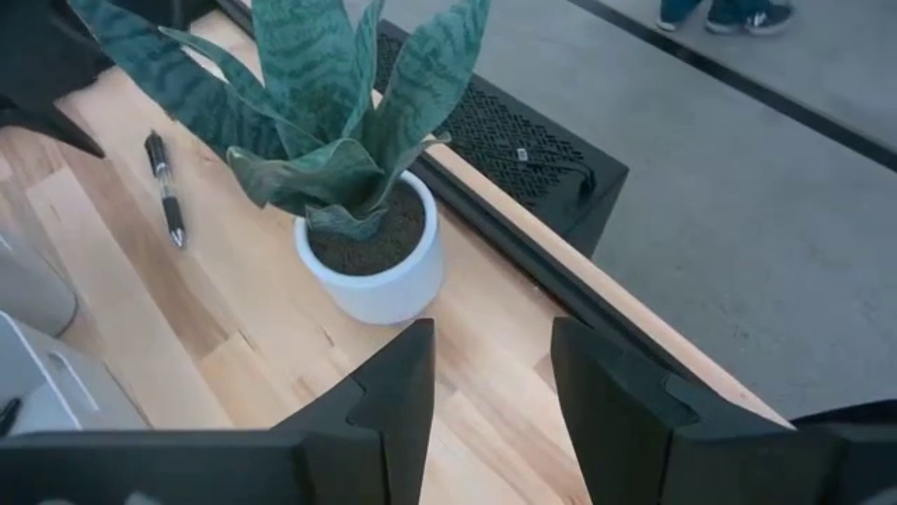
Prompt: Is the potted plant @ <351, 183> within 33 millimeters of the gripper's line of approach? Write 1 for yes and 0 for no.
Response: 0

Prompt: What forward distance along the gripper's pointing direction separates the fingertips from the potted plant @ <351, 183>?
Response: 4.8 inches.

